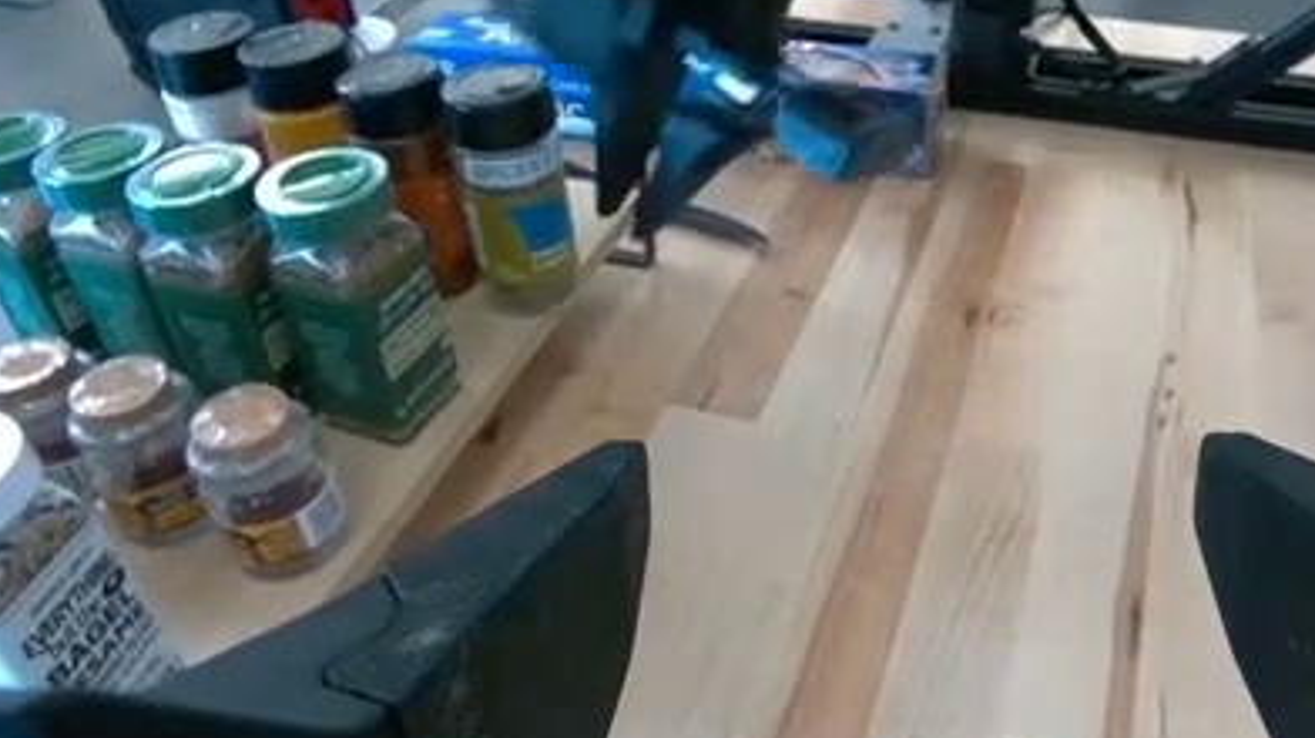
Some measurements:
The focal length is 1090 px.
> The green-lidded jar @ <353, 256> — how wide is it in reality in cm?
Looks like 5.2 centimeters.
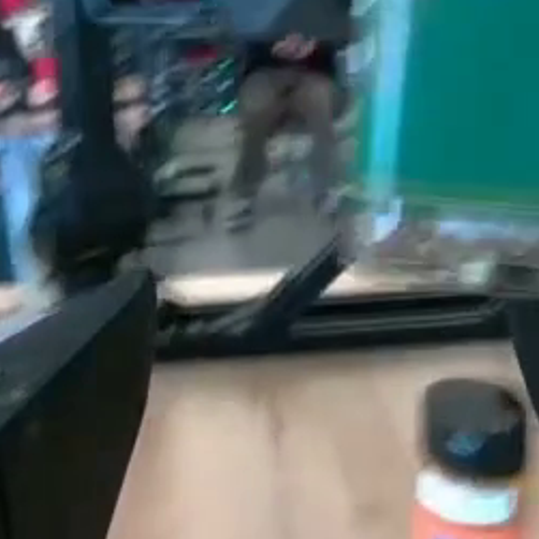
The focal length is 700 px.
> The black lid @ <471, 409> — how wide is it in reality in cm?
Looks like 4.0 centimeters.
